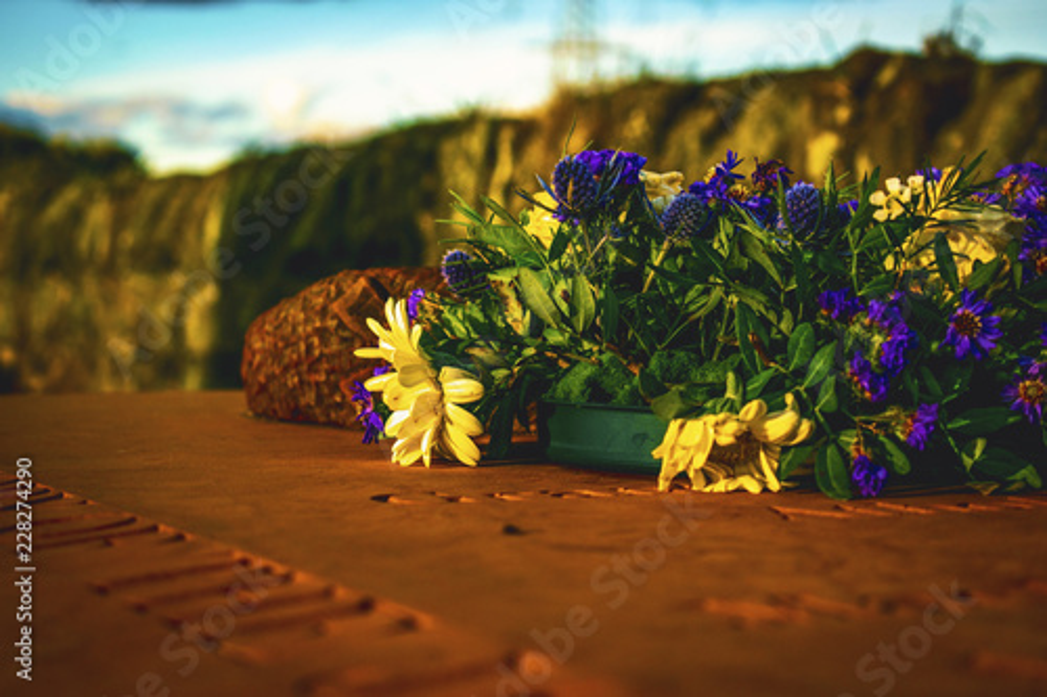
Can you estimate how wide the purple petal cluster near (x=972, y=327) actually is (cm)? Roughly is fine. That'd be about 3 cm.
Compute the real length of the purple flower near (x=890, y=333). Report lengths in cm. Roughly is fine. 4 cm end to end.
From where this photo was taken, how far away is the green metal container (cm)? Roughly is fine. About 83 cm from the camera.
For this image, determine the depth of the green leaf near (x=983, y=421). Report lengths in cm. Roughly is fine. 78 cm.
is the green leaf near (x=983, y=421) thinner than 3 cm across yes
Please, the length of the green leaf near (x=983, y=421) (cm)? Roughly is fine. Probably 4 cm.
